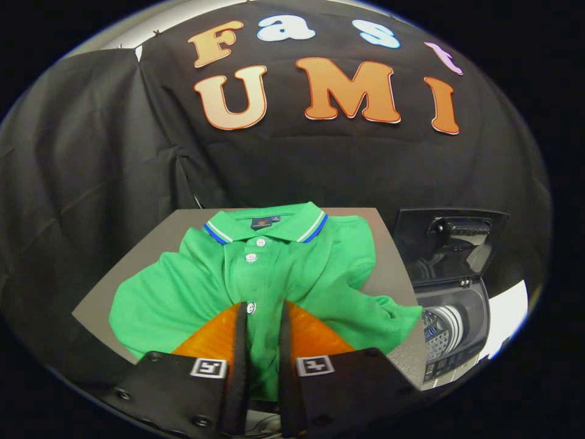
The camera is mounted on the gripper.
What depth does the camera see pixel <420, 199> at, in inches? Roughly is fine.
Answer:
33
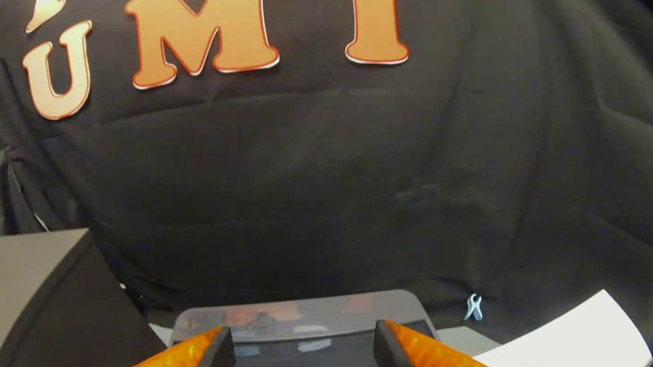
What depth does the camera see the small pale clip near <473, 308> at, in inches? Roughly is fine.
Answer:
45
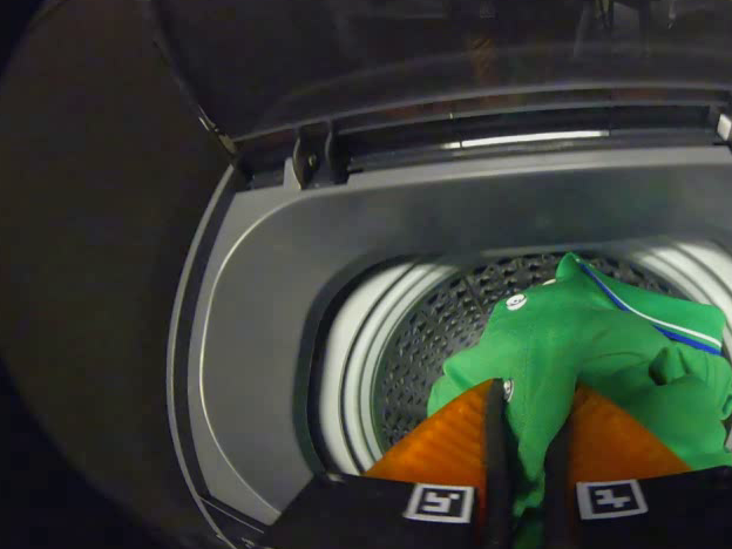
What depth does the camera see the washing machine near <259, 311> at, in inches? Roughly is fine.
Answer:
8
